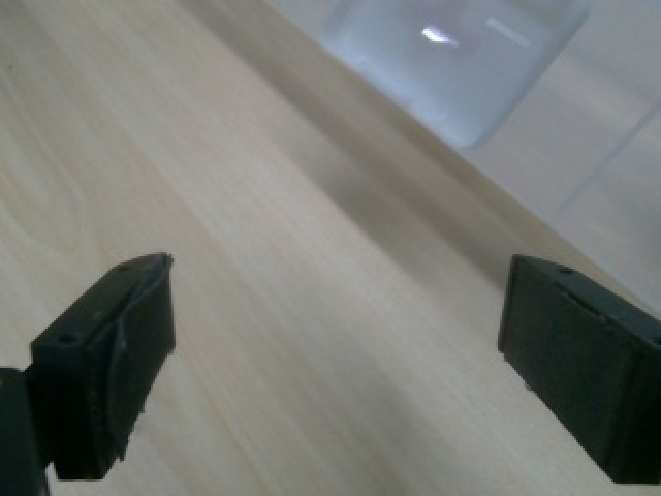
Question: Checking: how far is pixel (75, 42) from my camera right now? A rough figure will do.
Answer: 23 centimetres.

Question: Checking: how far is pixel (637, 222) from my camera right now? A rough figure will do.
Answer: 19 centimetres.

Question: Checking: how far is pixel (366, 389) from my camera right now? A rough figure will do.
Answer: 16 centimetres.

Question: Checking: how far is pixel (298, 184) from my camera right now? A rough figure will do.
Answer: 19 centimetres.

Question: Checking: how far is pixel (523, 432) from my camera right now? A rough figure will do.
Answer: 15 centimetres.

Question: Checking: how far is pixel (430, 79) from my camera right now? A rough figure will do.
Answer: 14 centimetres.

